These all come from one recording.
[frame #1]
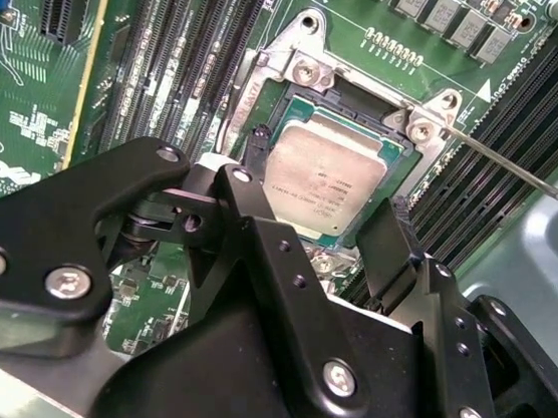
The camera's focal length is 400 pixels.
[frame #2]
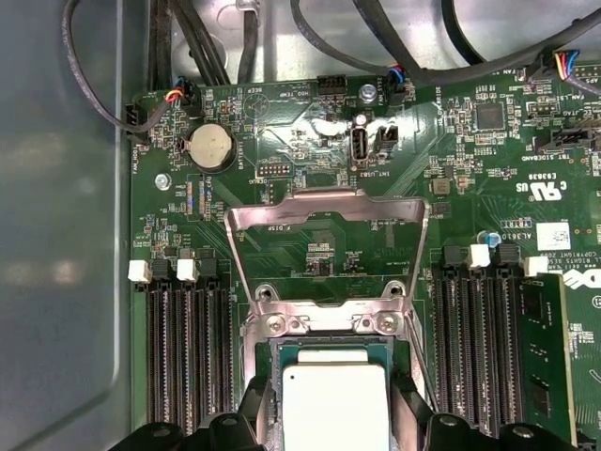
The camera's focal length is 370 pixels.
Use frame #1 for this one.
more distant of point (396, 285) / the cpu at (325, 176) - the cpu at (325, 176)
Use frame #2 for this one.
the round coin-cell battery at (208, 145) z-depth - 16 cm
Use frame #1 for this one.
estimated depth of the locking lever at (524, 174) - 10 cm
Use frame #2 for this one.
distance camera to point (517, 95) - 16 cm
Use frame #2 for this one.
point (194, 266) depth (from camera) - 15 cm
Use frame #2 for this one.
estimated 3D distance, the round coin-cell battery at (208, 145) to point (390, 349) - 12 cm
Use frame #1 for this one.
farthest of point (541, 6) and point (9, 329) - point (541, 6)
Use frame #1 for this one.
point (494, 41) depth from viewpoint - 12 cm
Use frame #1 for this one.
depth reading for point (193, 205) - 10 cm
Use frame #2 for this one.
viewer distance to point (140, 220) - 17 cm
